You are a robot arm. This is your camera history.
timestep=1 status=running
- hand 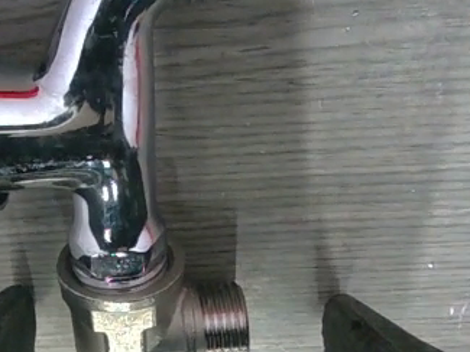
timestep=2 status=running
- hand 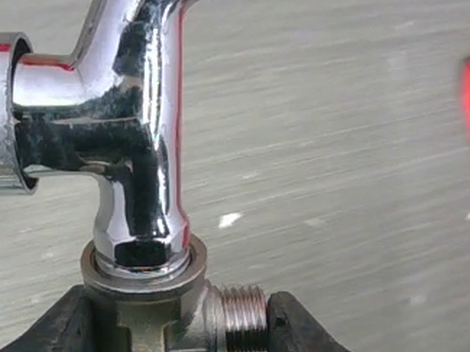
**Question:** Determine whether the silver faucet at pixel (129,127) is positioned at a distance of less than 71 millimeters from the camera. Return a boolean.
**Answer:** false

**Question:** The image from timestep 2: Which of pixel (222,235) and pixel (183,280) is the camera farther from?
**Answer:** The farther one is pixel (222,235).

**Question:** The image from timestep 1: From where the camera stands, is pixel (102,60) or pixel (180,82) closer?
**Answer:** Pixel (102,60) sits closer.

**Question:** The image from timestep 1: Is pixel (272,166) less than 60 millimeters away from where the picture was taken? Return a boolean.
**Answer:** false

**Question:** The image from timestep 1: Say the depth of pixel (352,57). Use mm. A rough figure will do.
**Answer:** I'd say 121 millimeters.

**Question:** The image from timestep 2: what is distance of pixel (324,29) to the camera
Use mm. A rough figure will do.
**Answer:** Depth: 378 millimeters.

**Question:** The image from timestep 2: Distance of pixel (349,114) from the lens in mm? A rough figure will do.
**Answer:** Close to 398 millimeters.

